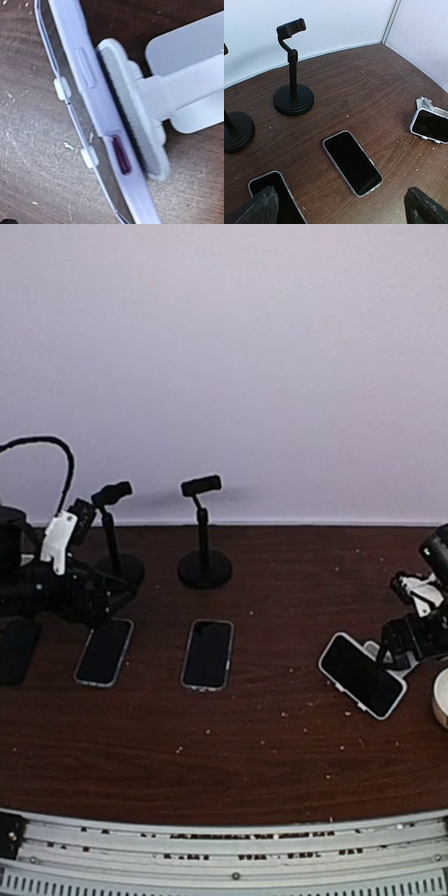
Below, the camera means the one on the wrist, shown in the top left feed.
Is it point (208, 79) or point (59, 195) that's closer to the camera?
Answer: point (208, 79)
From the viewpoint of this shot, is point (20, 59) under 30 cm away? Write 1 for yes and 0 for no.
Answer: 1
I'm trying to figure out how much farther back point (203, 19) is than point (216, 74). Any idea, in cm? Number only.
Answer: 3.6
